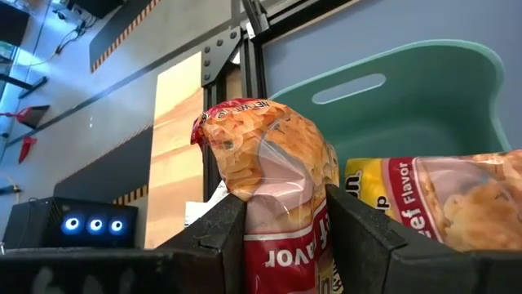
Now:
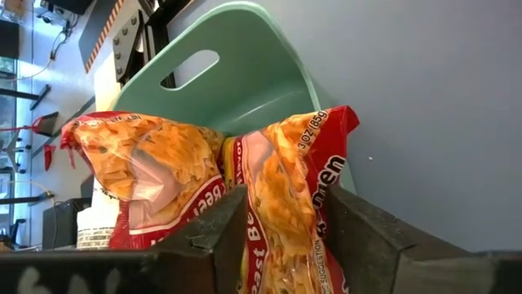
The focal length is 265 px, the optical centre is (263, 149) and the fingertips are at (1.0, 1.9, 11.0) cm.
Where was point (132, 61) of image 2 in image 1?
[223, 70]
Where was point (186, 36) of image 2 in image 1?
[371, 61]
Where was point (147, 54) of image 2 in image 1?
[244, 66]
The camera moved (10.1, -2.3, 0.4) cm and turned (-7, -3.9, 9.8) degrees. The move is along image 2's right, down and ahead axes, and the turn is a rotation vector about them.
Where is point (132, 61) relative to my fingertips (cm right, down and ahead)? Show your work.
In image 1: (223, 70)
Lens distortion: small
Without the rotation = (223, 70) rotated by (7, 3.9, -9.8) degrees = (224, 41)
Shift in x = 224 − 132 = 92 px
Pixels from centre = 224 − 263 = -39 px
Depth = (focal length × move right − pixels from centre × move ahead) ÷ shift = (265 × 10.1 − (-39) × 0.4) ÷ 92 = (2676.5 − (-15.6)) ÷ 92 = 2692.1 ÷ 92 = 29.3 cm
Right of the camera = (x − centre x) × depth ÷ focal length = (132 − 263) × 29.3 ÷ 265 = -14.5 cm
Down from the camera = (y − centre y) × depth ÷ focal length = (61 − 149) × 29.3 ÷ 265 = -9.7 cm
Offset = (right, down, depth) − fingertips = (-14.5, -9.7, 29.3) − (1.0, 1.9, 11.0) = (-15.5, -11.6, 18.3) cm
Between the fingers? no
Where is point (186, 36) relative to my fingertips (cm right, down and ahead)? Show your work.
In image 1: (371, 61)
Lens distortion: small
Without the rotation = (371, 61) rotated by (7, 3.9, -9.8) degrees = (378, -1)
Shift in x = 378 − 186 = 192 px
Pixels from centre = 378 − 263 = 115 px
Depth = (focal length × move right − pixels from centre × move ahead) ÷ shift = (265 × 10.1 − 115 × 0.4) ÷ 192 = (2676.5 − 46) ÷ 192 = 2630.5 ÷ 192 = 13.7 cm
Right of the camera = (x − centre x) × depth ÷ focal length = (186 − 263) × 13.7 ÷ 265 = -4.0 cm
Down from the camera = (y − centre y) × depth ÷ focal length = (36 − 149) × 13.7 ÷ 265 = -5.8 cm
Offset = (right, down, depth) − fingertips = (-4.0, -5.8, 13.7) − (1.0, 1.9, 11.0) = (-5.0, -7.7, 2.7) cm
Between the fingers? no
